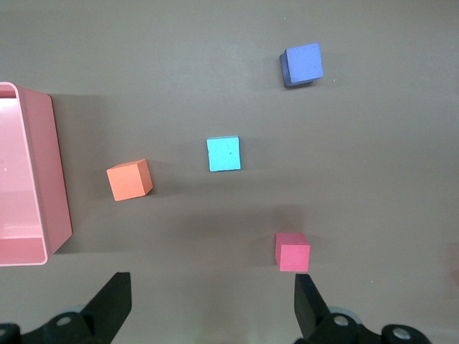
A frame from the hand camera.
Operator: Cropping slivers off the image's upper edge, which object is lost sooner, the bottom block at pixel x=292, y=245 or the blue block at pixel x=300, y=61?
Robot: The blue block
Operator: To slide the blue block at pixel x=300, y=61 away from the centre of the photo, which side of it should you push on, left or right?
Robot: Left
